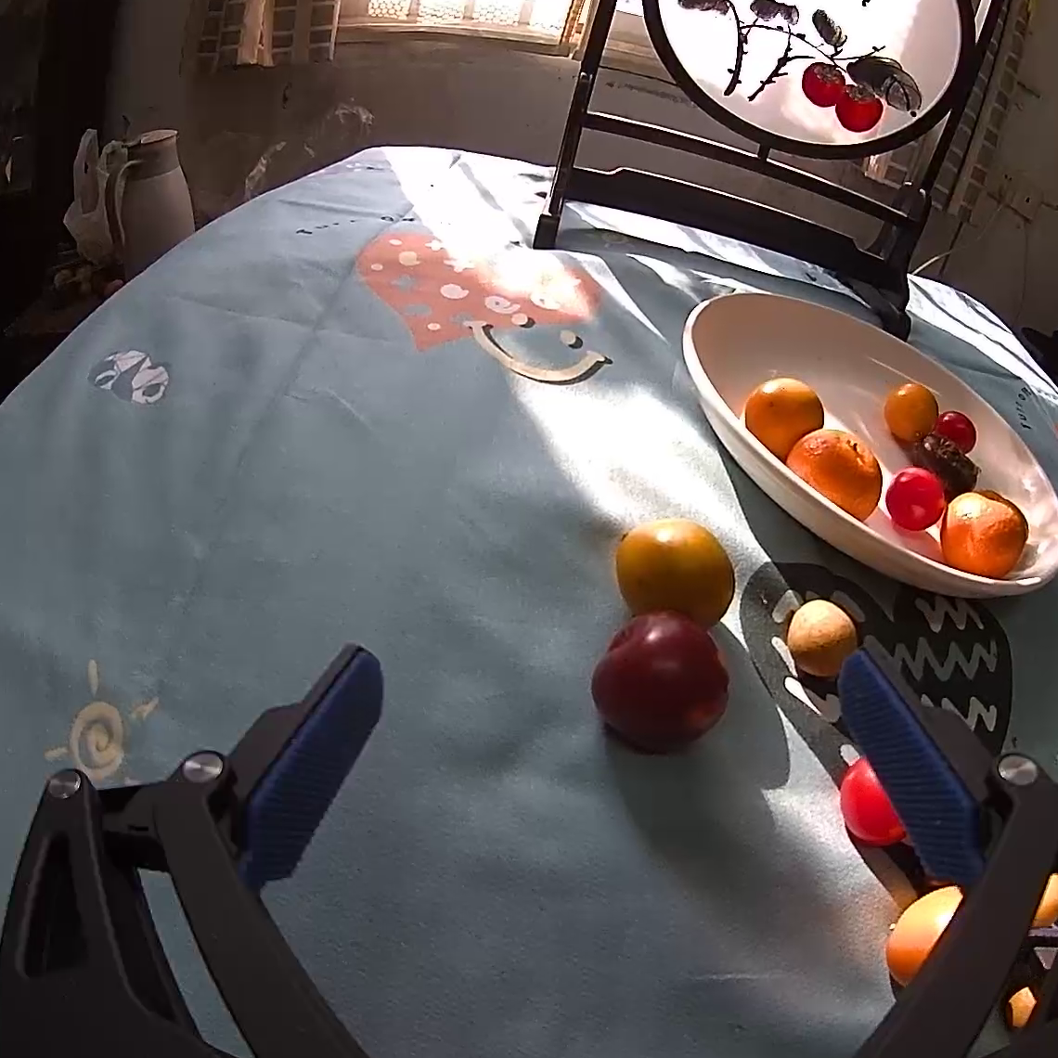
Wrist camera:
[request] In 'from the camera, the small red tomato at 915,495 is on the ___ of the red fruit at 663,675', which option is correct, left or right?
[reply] right
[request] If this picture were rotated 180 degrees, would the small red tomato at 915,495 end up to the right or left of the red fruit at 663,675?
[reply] left
